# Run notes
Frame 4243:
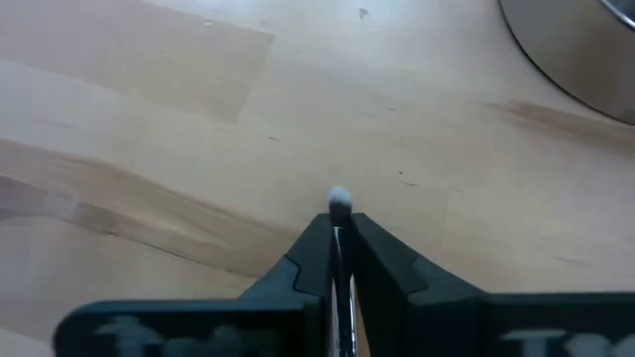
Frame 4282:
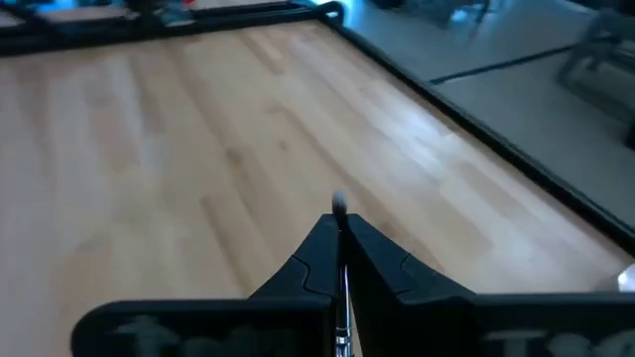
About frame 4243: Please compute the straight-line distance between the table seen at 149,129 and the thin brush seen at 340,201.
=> The segment joining the table seen at 149,129 and the thin brush seen at 340,201 has a length of 2.8 inches.
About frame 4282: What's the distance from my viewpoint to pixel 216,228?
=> The z-distance from the camera to pixel 216,228 is 13.2 inches.
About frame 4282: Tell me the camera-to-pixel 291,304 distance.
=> The depth of pixel 291,304 is 1.3 inches.
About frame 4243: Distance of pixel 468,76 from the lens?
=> The range from the camera to pixel 468,76 is 4.8 inches.
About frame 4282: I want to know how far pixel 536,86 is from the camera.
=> The distance between the lens and pixel 536,86 is 97.6 inches.
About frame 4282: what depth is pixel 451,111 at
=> From the lens, pixel 451,111 is about 20.7 inches away.
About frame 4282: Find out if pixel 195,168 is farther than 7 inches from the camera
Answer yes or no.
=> yes
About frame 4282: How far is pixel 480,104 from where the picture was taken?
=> In camera coordinates, pixel 480,104 has a depth of 86.4 inches.
